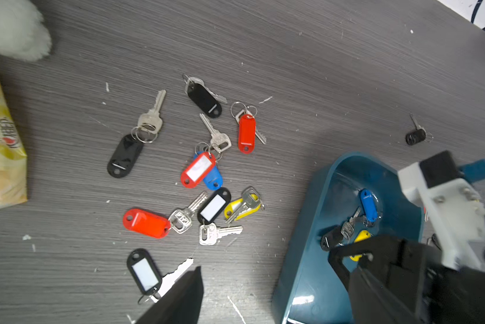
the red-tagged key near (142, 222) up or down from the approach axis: down
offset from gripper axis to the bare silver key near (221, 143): left: 2.5 inches, up: 0.1 inches
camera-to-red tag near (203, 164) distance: 9.4 inches
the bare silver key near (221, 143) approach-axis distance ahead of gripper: 7.1 inches
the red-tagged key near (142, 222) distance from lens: 8.6 inches
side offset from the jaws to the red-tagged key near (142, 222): left: 5.6 inches
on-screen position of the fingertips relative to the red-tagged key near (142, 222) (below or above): below
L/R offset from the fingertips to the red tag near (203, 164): left: 3.2 inches
